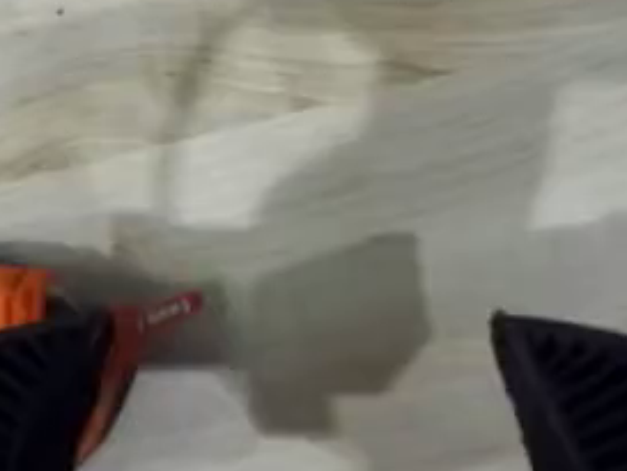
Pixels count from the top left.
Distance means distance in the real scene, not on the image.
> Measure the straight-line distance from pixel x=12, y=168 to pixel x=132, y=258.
Looks like 2.0 in.
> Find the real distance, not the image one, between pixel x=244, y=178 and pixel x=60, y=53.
Best guess: 3.0 in.
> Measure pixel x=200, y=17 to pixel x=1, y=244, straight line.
Just about 4.2 in.
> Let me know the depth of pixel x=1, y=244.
Roughly 11.6 in from the viewpoint.
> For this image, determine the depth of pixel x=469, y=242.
It's about 11.4 in away.
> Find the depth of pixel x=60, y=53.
Looks like 11.3 in.
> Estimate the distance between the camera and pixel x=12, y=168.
Around 11.5 in.
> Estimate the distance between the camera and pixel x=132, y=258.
About 11.6 in.
